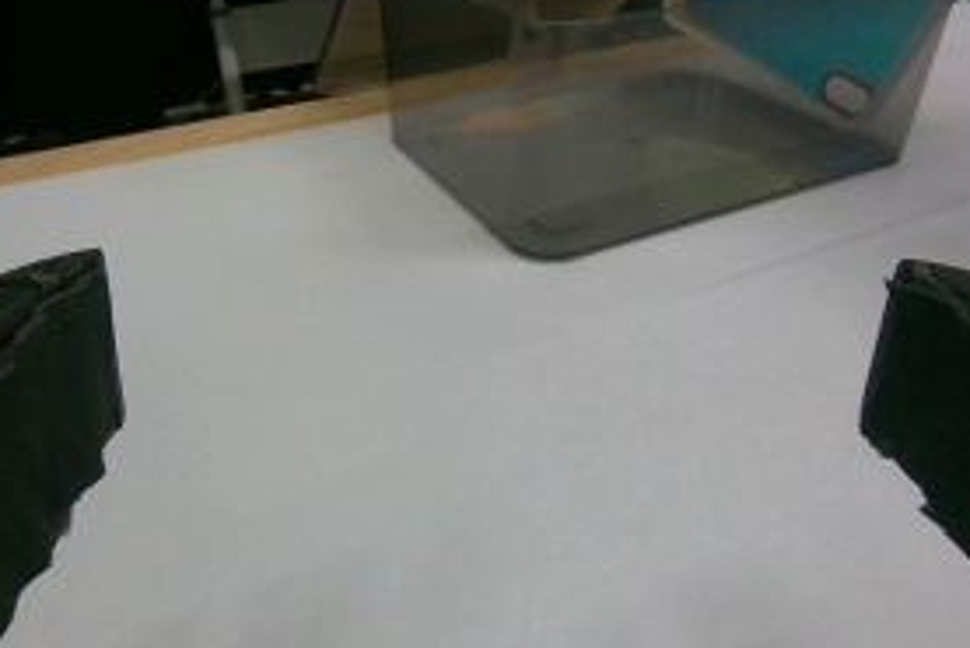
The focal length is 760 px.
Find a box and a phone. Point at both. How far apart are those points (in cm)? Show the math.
Box: at (604, 124), depth ≈ 29.0 cm
Phone: at (835, 33), depth ≈ 31.6 cm
Difference in the image plane ≈ 11.2 cm
Depth difference = 31.6 − 29.0 = 2.6 cm
Straight-line distance = √(difference in the image plane² + depth difference²) = √(11.2² + 2.6²) = 11.5 cm
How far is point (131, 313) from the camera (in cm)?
30.0
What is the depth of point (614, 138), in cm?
29.5
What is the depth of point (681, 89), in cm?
29.6
